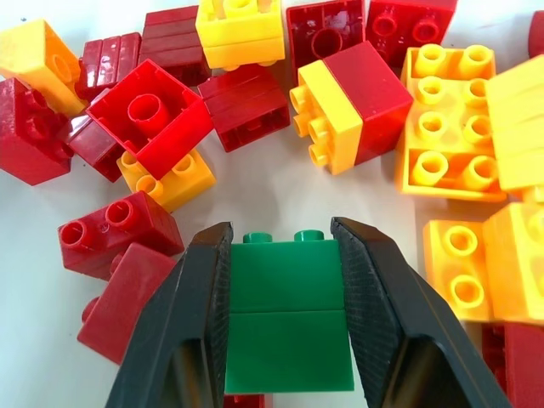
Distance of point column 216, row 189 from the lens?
14.0 centimeters
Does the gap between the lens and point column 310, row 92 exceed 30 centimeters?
nope
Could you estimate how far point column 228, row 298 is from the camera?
8.9 centimeters
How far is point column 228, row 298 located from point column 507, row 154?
9.6 centimeters
